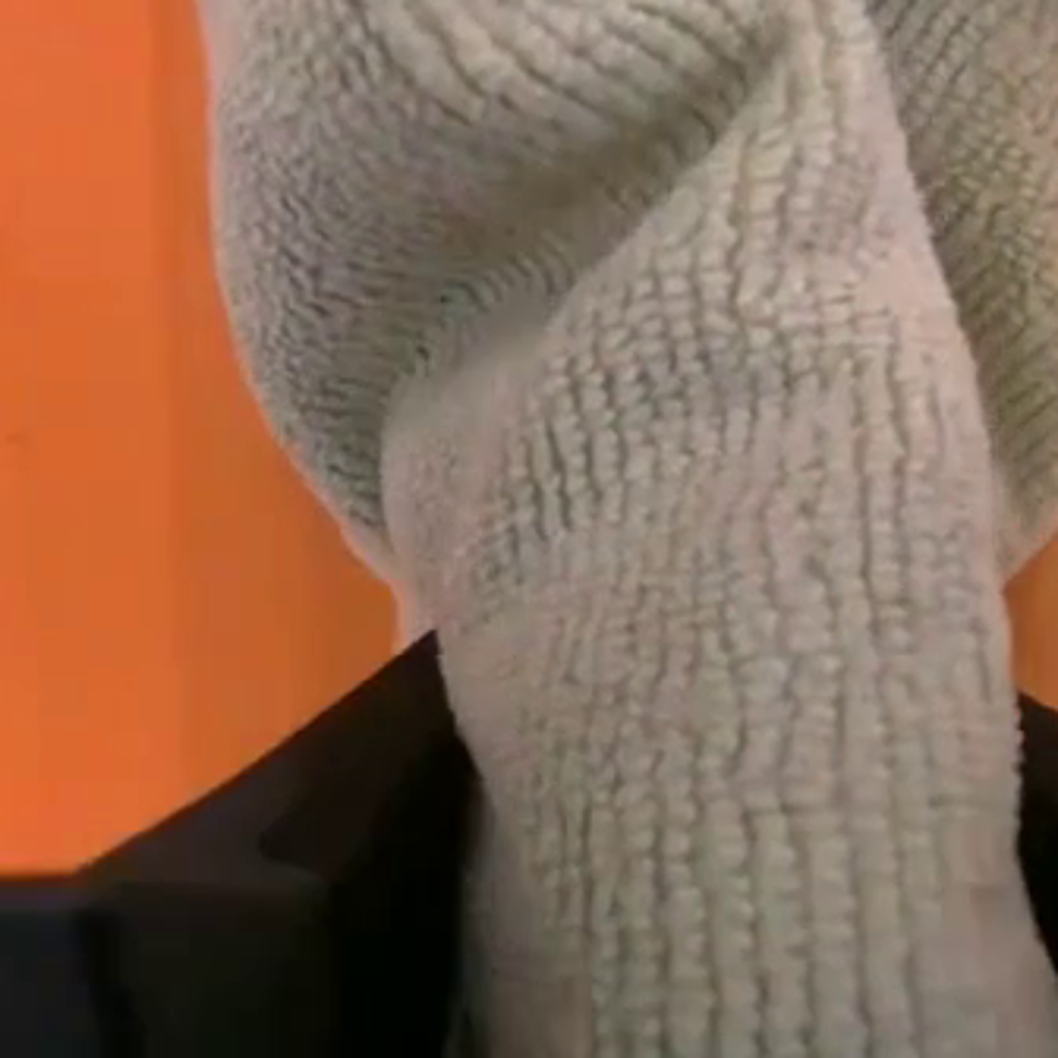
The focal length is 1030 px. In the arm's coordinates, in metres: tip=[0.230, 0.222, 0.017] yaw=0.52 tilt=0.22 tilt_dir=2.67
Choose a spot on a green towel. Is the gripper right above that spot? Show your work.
Green towel: at (735, 867)
Spot straight below the gripper: (691, 668)
Offset right in the picture: about 0.004 m
Offset up in the picture: about 0.006 m (as if seen from straight overhead; perspective puts the point's pixel below the landing spot)
Picture right, in the arm's axes = (cos(yaw), sin(yaw)) = (cos(0.52), sin(0.52)) = (0.868, 0.497)
Picture up, in the arm's axes = (-sin(yaw), cos(yaw)) = (-0.497, 0.868)
Move = offset right * picture right + offset up * picture up = 0.004 * (0.868, 0.497) + 0.006 * (-0.497, 0.868) = (0.000, 0.007) m
Target = tip + move = (0.230, 0.222) + (0.000, 0.007) = (0.230, 0.229) m
Length of the move = sqrt(0.000^2 + 0.007^2) = 0.007 m
Lined up (within 0.02 m)? 0.007 < 0.02, so yes
